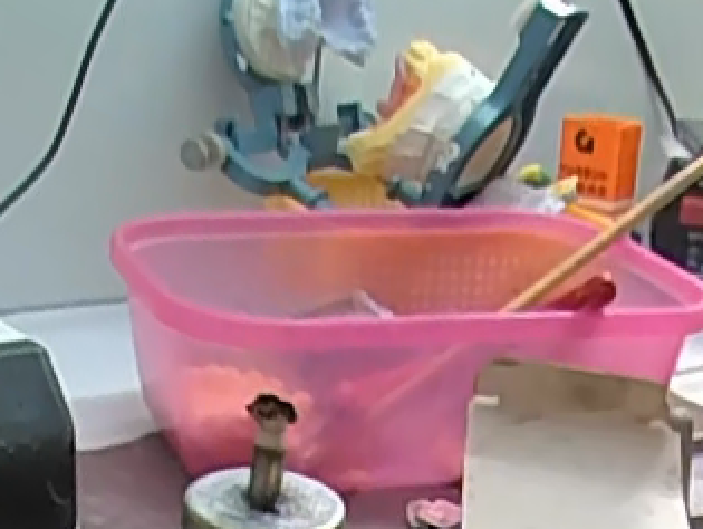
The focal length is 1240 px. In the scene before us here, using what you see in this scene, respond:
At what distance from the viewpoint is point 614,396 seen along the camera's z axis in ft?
1.017

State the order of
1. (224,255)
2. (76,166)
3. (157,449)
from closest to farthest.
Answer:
(157,449), (224,255), (76,166)

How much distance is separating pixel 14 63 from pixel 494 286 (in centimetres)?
62.5

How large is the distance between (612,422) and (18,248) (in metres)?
0.495

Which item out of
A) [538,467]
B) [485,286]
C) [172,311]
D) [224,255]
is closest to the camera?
[538,467]

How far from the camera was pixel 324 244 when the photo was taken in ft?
1.536

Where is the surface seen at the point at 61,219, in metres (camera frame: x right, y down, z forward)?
(-0.170, -0.026, 0.718)

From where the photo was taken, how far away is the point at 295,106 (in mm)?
581

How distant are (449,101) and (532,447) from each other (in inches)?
9.31

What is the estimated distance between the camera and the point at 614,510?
294mm

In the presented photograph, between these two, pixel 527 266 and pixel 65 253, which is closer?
pixel 527 266

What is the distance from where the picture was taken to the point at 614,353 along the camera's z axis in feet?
1.308

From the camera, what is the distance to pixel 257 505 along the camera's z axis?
0.710 ft

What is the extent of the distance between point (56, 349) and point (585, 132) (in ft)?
0.996

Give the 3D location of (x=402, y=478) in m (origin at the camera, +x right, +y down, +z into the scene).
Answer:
(0.016, 0.069, 0.402)

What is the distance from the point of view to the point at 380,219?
473 millimetres

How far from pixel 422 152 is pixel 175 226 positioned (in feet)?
0.408

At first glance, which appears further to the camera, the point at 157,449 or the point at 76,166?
the point at 76,166

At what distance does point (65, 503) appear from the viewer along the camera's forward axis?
0.281m

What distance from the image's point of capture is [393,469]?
402mm

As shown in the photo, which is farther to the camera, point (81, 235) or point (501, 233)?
point (81, 235)

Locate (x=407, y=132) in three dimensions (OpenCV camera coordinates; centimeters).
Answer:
(2.3, -5.5, 51.4)

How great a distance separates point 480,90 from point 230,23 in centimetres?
12.2
